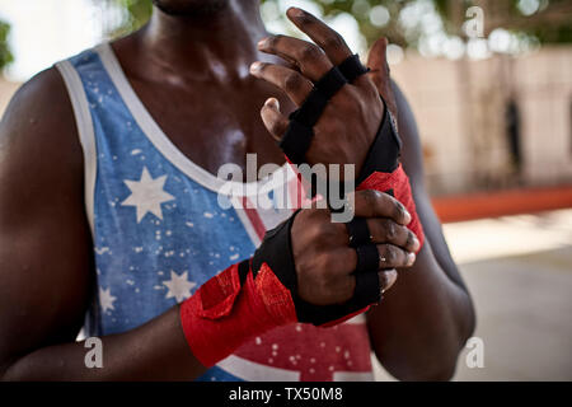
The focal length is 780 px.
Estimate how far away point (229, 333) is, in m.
0.80
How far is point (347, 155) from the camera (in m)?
0.75
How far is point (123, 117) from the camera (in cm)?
91.8
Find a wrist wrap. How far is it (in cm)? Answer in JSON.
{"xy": [261, 299], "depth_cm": 77.5}
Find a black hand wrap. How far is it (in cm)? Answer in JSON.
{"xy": [314, 111], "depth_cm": 73.5}
